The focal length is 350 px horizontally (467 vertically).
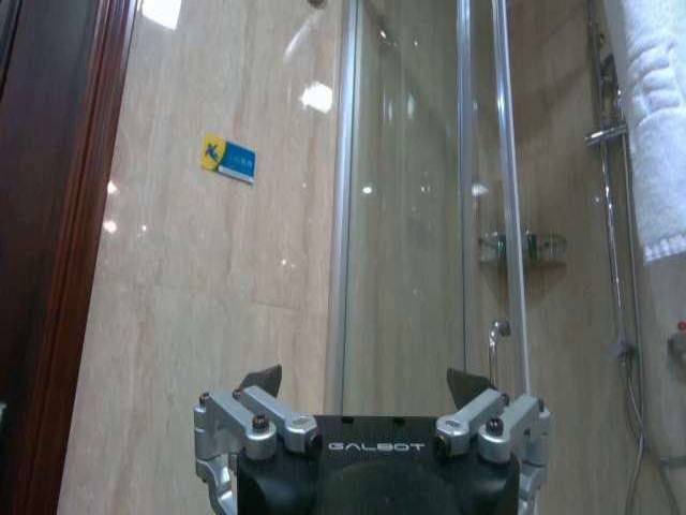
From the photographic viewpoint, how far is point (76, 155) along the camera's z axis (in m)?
0.614

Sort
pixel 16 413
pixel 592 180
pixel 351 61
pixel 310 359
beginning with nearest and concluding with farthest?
1. pixel 16 413
2. pixel 310 359
3. pixel 351 61
4. pixel 592 180

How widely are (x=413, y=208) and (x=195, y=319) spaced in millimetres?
554

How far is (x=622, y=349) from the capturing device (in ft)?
3.378

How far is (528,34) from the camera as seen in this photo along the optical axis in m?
1.436

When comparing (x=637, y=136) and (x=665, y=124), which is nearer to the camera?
(x=665, y=124)

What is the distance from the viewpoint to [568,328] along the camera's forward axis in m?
1.191

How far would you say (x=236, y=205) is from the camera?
77.6cm

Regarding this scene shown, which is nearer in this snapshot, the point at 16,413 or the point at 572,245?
the point at 16,413

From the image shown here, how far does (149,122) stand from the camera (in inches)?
27.46

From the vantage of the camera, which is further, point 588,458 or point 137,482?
point 588,458

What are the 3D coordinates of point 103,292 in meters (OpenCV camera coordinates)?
(-0.440, 0.046, 0.617)

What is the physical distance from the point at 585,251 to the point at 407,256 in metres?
0.709

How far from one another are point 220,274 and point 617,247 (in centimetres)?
117.2

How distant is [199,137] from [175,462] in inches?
19.45

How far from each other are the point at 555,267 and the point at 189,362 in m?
1.208

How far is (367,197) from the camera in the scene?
3.127ft

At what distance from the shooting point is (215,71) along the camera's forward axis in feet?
2.593

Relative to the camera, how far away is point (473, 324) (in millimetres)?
586

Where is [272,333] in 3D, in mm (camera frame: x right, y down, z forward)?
(-172, 126, 785)

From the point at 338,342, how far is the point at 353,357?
46 millimetres

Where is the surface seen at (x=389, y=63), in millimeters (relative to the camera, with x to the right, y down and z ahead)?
(125, -453, 1081)

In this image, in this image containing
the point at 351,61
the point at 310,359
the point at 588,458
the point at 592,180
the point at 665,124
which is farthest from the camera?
the point at 592,180
